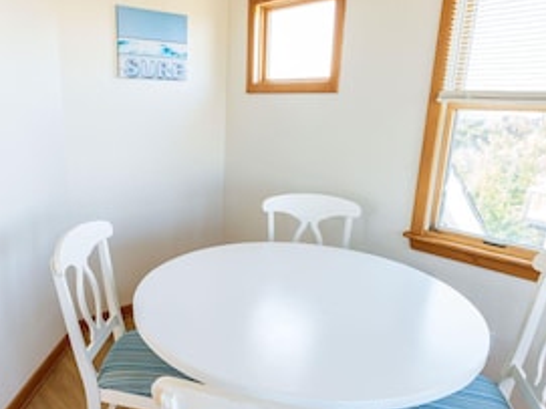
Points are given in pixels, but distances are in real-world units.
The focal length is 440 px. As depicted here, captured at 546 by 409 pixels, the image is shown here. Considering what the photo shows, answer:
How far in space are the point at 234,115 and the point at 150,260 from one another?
1119 millimetres

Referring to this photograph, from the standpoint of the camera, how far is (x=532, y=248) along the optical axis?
6.66 feet

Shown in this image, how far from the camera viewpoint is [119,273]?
2561mm

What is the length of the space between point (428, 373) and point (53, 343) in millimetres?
1905

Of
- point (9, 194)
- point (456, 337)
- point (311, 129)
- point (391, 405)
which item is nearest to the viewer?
point (391, 405)

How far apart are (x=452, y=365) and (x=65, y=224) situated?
6.29ft

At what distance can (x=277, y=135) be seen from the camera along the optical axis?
9.04 ft

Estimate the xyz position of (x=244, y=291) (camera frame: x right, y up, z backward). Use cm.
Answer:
(-12, -30, -148)

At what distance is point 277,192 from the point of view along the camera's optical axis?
9.21 feet

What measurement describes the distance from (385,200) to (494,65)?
28.7 inches

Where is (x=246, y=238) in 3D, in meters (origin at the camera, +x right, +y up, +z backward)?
(-0.23, -0.24, -3.03)

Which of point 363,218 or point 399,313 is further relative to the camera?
point 363,218

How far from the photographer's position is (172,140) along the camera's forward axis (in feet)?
8.80

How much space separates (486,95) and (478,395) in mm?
1185

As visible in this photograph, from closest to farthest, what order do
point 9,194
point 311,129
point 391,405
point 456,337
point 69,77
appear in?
point 391,405, point 456,337, point 9,194, point 69,77, point 311,129

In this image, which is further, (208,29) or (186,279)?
(208,29)

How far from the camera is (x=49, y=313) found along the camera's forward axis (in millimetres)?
2133

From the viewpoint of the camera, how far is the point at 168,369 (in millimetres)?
1449

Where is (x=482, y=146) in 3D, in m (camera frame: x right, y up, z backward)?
(0.86, 0.25, -2.12)

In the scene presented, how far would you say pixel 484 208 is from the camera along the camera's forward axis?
7.03 ft

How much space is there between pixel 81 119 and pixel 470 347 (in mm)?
2007

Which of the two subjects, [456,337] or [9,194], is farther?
[9,194]

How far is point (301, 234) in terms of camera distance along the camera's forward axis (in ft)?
8.20
